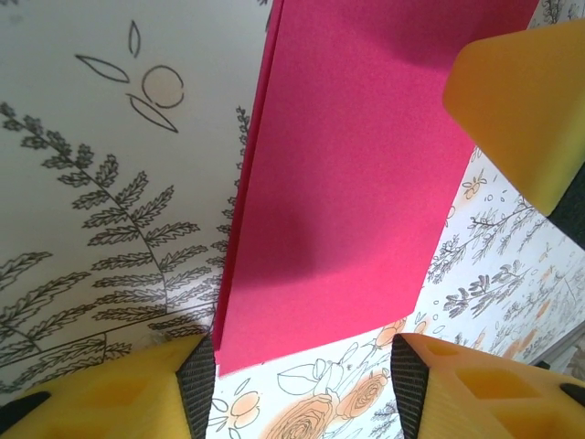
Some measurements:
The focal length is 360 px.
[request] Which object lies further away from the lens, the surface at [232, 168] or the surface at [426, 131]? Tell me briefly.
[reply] The surface at [426, 131].
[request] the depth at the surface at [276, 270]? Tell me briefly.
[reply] That's 9.8 centimeters.
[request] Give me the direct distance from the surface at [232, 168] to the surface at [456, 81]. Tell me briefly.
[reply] Around 5.6 centimeters.
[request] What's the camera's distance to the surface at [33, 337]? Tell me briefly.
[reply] That's 6.8 centimeters.
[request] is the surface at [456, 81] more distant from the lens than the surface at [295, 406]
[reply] no
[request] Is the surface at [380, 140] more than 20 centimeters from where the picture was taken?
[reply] no
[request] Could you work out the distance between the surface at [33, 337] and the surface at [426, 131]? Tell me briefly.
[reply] 11.3 centimeters
